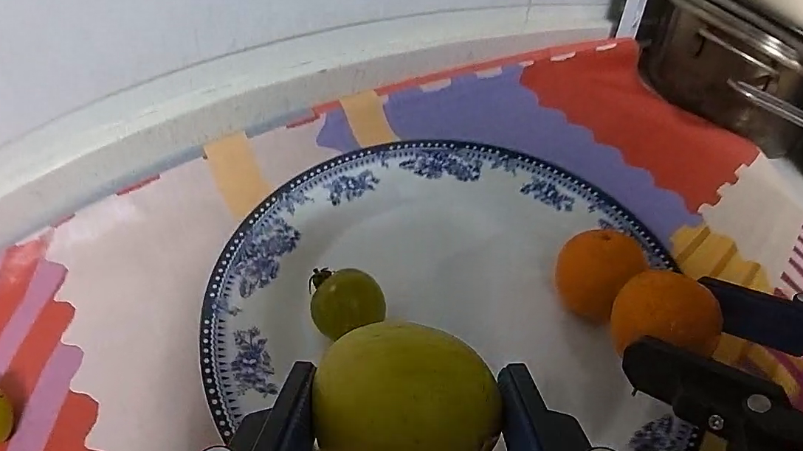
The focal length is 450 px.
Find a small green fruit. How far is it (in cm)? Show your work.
Position in the image: (348, 301)
Endpoints: (310, 312), (377, 283)
Span in pixels = √((377 − 310)² + (312 − 283)²) = 73 px
Real span ≈ 2.7 cm
Distance from the camera = focal length × real span ÷ span in pixels = 450 × 2.7 ÷ 73 = 16.6 cm
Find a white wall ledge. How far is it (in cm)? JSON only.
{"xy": [193, 90], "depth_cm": 21.2}
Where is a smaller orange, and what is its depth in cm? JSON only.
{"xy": [595, 263], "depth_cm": 17.0}
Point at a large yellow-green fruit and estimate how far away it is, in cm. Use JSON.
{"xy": [407, 410], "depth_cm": 9.0}
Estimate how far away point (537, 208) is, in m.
0.227
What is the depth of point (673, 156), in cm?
29.6
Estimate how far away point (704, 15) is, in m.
0.278
